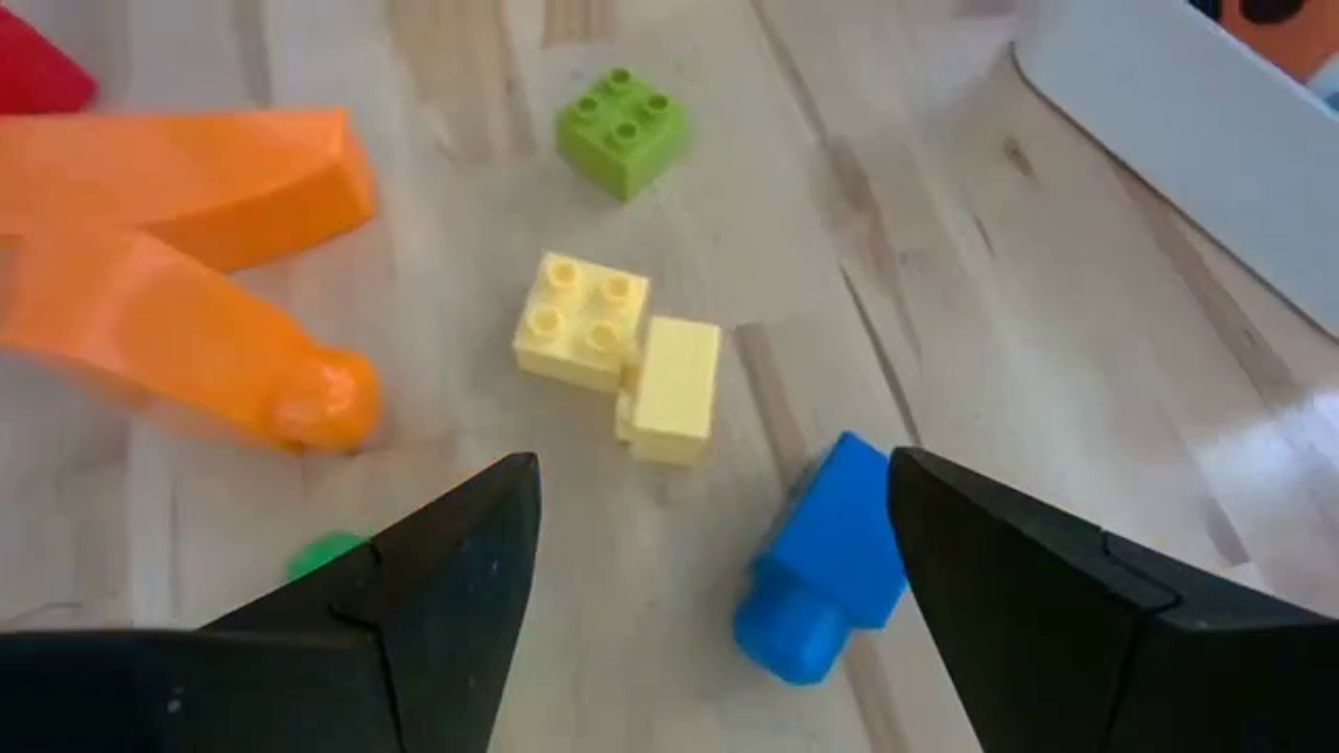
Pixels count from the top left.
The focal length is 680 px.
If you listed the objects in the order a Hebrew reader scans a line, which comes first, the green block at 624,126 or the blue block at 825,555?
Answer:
the blue block
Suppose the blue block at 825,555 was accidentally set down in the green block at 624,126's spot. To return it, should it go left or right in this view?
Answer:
right
